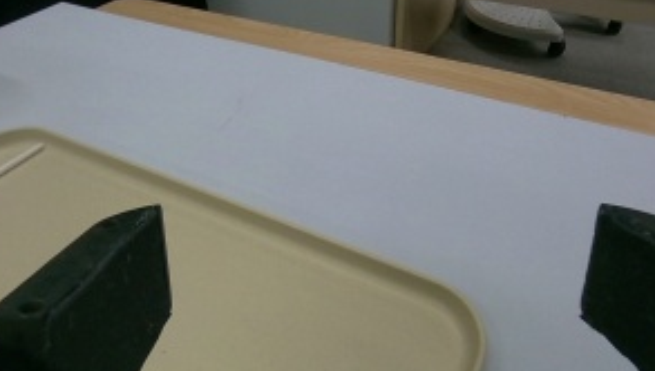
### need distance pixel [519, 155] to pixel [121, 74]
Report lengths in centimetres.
Roughly 35.8 centimetres.

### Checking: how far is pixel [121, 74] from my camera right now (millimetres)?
Roughly 458 millimetres.

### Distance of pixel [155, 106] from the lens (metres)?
It's 0.413 metres away.

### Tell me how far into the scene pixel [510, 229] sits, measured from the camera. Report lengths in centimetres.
About 29.0 centimetres from the camera.

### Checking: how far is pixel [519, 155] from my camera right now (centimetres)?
Estimated at 34.6 centimetres.

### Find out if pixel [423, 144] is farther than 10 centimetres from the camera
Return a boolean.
True

